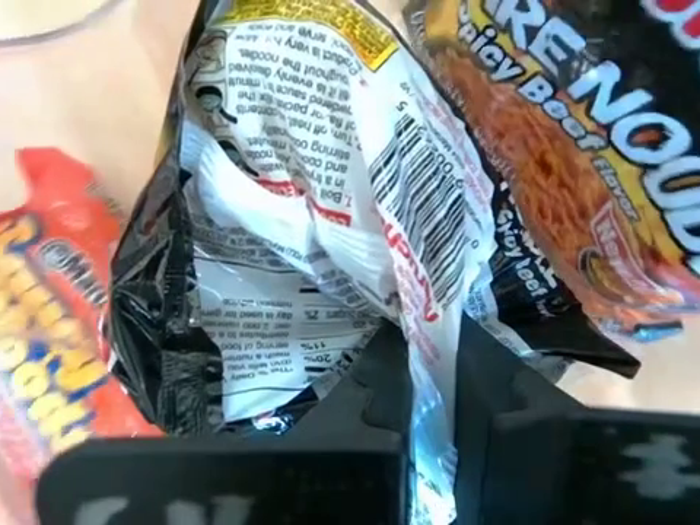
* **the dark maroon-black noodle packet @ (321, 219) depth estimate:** 93 millimeters
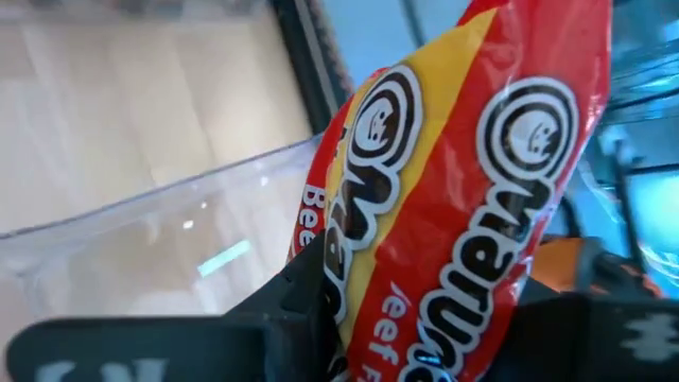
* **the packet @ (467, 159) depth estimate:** 55 millimeters
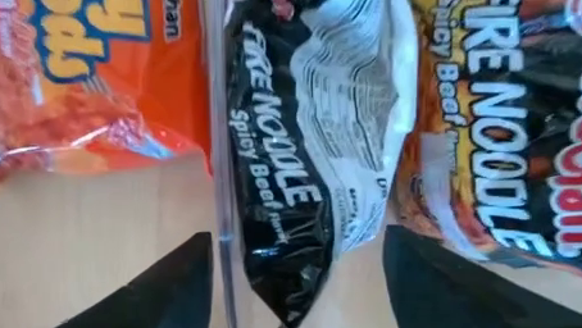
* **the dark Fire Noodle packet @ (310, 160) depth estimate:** 135 millimeters
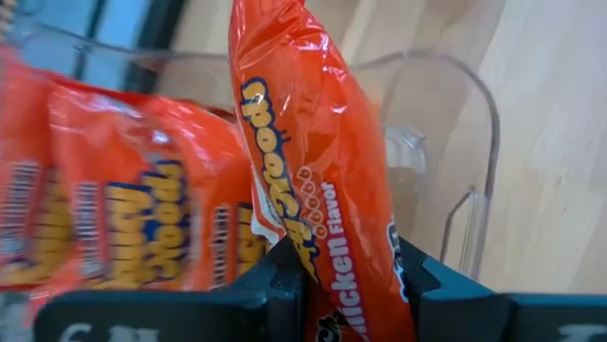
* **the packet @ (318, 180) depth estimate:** 61 millimeters
